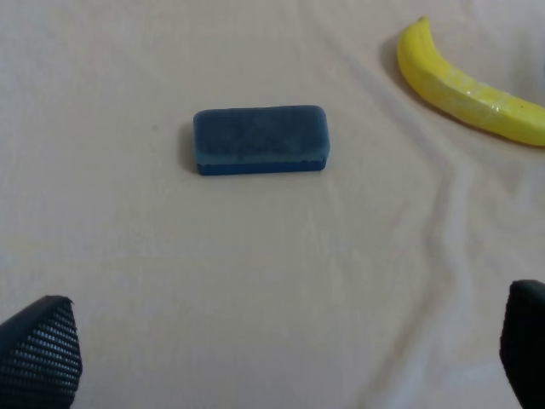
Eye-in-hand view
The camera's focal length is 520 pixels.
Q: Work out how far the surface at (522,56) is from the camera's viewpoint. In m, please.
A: 0.534
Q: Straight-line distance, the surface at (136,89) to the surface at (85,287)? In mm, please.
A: 203
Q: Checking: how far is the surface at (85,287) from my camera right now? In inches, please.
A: 15.2
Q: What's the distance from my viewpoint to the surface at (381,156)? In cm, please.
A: 45.8
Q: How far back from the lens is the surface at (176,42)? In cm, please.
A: 53.2
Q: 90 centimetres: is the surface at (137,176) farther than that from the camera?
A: nope
